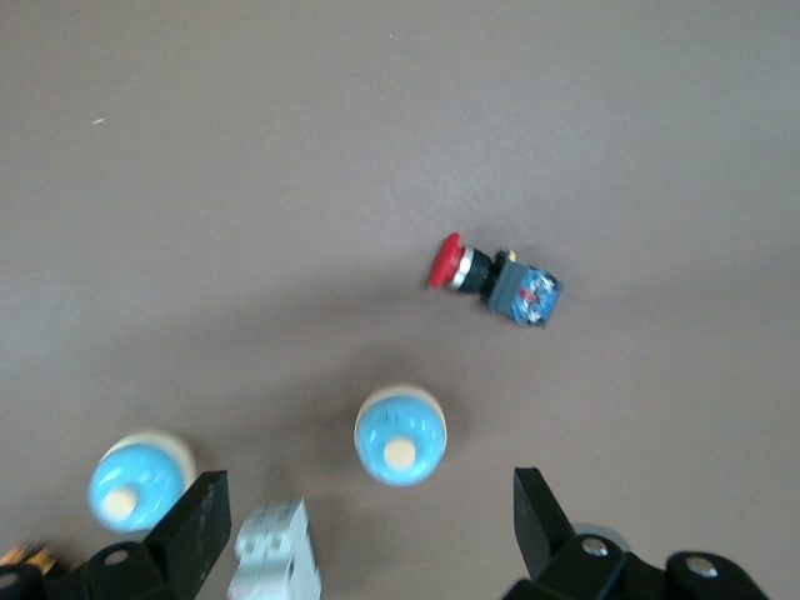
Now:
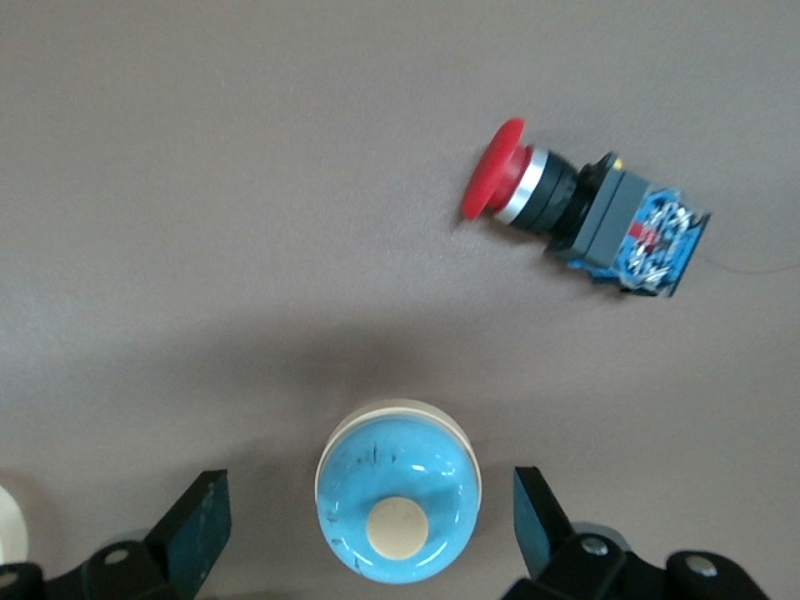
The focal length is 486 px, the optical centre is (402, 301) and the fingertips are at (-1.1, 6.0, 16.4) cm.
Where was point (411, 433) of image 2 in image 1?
[406, 405]
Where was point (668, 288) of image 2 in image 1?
[542, 323]
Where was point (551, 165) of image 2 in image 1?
[476, 256]
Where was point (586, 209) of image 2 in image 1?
[496, 281]
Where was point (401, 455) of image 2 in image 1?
[401, 417]
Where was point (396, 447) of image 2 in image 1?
[398, 413]
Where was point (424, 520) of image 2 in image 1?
[414, 451]
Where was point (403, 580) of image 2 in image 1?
[403, 484]
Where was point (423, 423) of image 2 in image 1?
[413, 399]
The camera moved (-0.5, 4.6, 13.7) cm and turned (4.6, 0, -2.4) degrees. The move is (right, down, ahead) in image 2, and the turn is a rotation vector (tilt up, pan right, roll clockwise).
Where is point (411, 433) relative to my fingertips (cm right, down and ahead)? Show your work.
In image 1: (406, 405)
Lens distortion: small
With the camera's turn undone = (406, 405) rotated by (-4.6, 0, 2.4) degrees = (401, 447)
Shift in y = 447 - 433 = 14 px
Pixels from centre = 447 - 301 = 146 px
Depth = (focal length * move down - pixels from centre * move ahead) / shift = (486 * 4.6 - 146 * 13.7) / 14 = (2235.6 - 2000.2) / 14 = 235.4 / 14 = 16.8 cm
Right of the camera = (x - centre x) * depth / focal length = (411 - 402) * 16.8 / 486 = 0.3 cm
Down from the camera = (y - centre y) * depth / focal length = (433 - 301) * 16.8 / 486 = 4.6 cm
From the fingertips = (right, down, depth) - fingertips = (0.3, 4.6, 16.8) - (-1.1, 6.0, 16.4) = (1.4, -1.4, 0.4) cm
Would the fingertips close on that exact spot? maybe
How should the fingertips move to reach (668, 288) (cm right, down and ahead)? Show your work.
In image 1: (542, 323)
Lens distortion: small
With the camera's turn undone = (542, 323) rotated by (-4.6, 0, 2.4) degrees = (541, 368)
Shift in x = 541 - 668 = -127 px
Pixels from centre = 541 - 402 = 139 px
Depth = (focal length * move right - pixels from centre * move ahead) / shift = (486 * (-0.5) - 139 * 13.7) / (-127) = (-243 - 1904.3) / (-127) = -2147.3 / (-127) = 16.9 cm
Right of the camera = (x - centre x) * depth / focal length = (668 - 402) * 16.9 / 486 = 9.2 cm
Down from the camera = (y - centre y) * depth / focal length = (288 - 301) * 16.9 / 486 = -0.5 cm
From the fingertips = (right, down, depth) - fingertips = (9.2, -0.5, 16.9) - (-1.1, 6.0, 16.4) = (10.3, -6.5, 0.5) cm
Would the fingertips close on that exact spot? no
